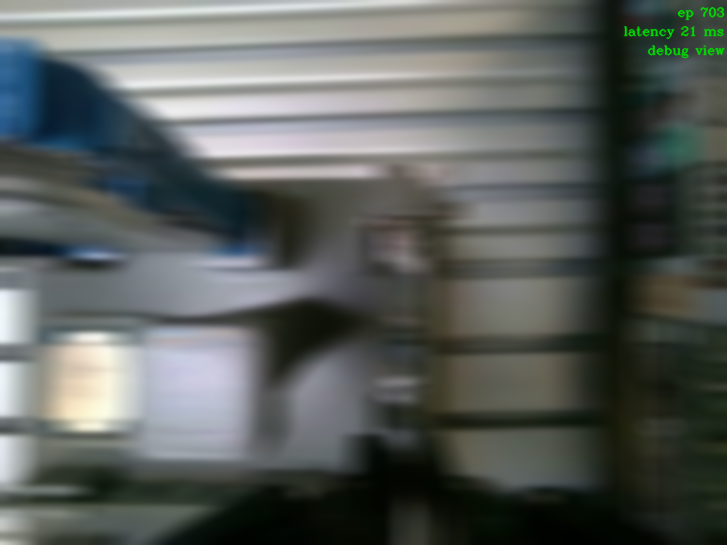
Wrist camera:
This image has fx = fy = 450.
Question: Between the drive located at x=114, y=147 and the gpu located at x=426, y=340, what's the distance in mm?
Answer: 91 mm

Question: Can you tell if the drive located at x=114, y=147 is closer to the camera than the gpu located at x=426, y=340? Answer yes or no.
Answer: yes

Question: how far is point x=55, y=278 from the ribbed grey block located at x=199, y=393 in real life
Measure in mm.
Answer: 196 mm

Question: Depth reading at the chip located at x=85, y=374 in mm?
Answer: 217 mm

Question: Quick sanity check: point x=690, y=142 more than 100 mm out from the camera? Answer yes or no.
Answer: yes

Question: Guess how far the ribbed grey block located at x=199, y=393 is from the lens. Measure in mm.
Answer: 88 mm

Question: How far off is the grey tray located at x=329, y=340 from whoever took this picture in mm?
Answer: 229 mm

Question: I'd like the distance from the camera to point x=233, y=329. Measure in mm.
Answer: 91 mm

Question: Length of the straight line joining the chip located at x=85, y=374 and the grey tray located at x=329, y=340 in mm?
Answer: 120 mm

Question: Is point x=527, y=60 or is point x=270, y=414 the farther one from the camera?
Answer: point x=527, y=60

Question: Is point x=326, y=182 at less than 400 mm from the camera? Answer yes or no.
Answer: yes

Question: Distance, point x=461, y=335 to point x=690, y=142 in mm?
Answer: 128 mm

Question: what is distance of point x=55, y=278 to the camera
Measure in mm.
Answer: 233 mm

